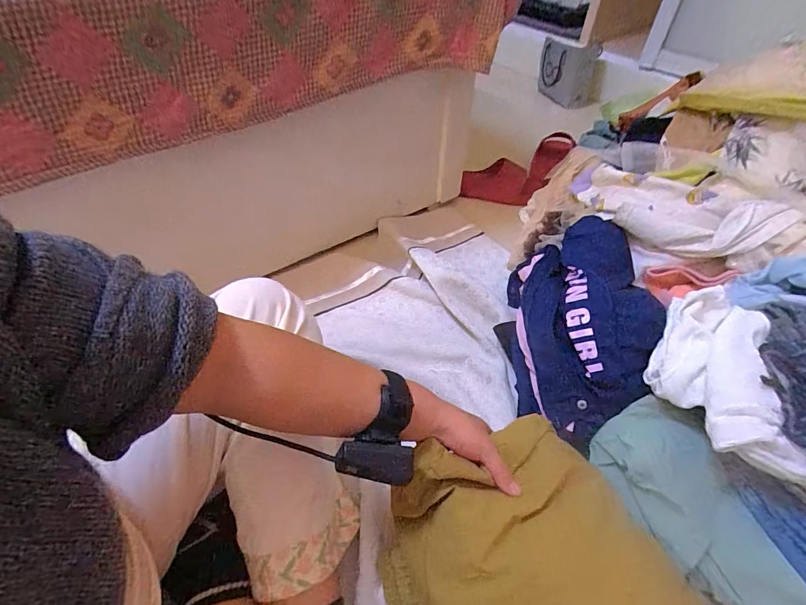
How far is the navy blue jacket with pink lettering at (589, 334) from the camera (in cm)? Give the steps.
Endpoints: (583, 216), (583, 454)
Physical size: about 35.0 cm
Apparent size = 454 - 216 = 238 px
Focal length: about 400 px
Depth = focal length * physical size / apparent size = 400 * 35.0 / 238 = 58.8 cm
